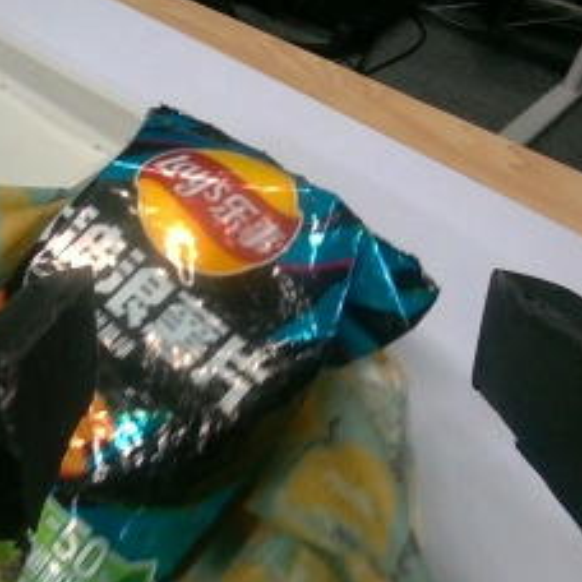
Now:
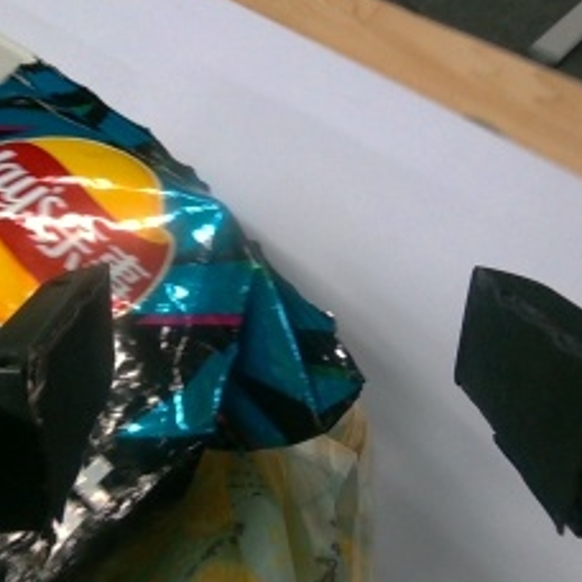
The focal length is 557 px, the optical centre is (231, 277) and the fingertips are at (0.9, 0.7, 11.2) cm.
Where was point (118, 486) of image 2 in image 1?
[273, 368]
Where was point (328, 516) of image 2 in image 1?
[394, 418]
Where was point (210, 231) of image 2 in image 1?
[326, 210]
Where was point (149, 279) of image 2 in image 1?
[285, 240]
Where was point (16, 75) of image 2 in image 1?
[153, 113]
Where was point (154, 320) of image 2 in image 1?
[288, 267]
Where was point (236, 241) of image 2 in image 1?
[346, 215]
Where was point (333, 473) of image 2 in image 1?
[396, 390]
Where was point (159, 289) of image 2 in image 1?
[292, 246]
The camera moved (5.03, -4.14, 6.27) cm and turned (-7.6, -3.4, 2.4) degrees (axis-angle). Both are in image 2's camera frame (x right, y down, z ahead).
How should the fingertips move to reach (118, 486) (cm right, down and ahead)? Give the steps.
In image 1: (273, 368)
Lens distortion: small
Without the rotation = (273, 368) rotated by (7.6, 3.4, -2.4) degrees = (308, 291)
Shift in y = 291 - 486 = -195 px
Pixels from centre = 291 - 277 = 14 px
Depth = (focal length * move down - pixels from centre * move ahead) / shift = (557 * (-4.14) - 14 * 6.27) / (-195) = (-2305.98 - 87.78) / (-195) = -2393.76 / (-195) = 12.3 cm
Right of the camera = (x - centre x) * depth / focal length = (118 - 231) * 12.3 / 557 = -2.5 cm
Down from the camera = (y - centre y) * depth / focal length = (486 - 277) * 12.3 / 557 = 4.6 cm
From the fingertips = (right, down, depth) - fingertips = (-2.5, 4.6, 12.3) - (0.9, 0.7, 11.2) = (-3.4, 3.9, 1.1) cm
Between the fingers? no
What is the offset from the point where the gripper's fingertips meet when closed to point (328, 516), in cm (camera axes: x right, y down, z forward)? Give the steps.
In image 1: (394, 418)
Lens distortion: small
Without the rotation = (394, 418) rotated by (7.6, 3.4, -2.4) degrees = (430, 336)
Shift in y = 336 - 516 = -180 px
Pixels from centre = 336 - 277 = 59 px
Depth = (focal length * move down - pixels from centre * move ahead) / shift = (557 * (-4.14) - 59 * 6.27) / (-180) = (-2305.98 - 369.93) / (-180) = -2675.91 / (-180) = 14.9 cm
Right of the camera = (x - centre x) * depth / focal length = (328 - 231) * 14.9 / 557 = 2.6 cm
Down from the camera = (y - centre y) * depth / focal length = (516 - 277) * 14.9 / 557 = 6.4 cm
From the fingertips = (right, down, depth) - fingertips = (2.6, 6.4, 14.9) - (0.9, 0.7, 11.2) = (1.7, 5.7, 3.7) cm
Between the fingers? no
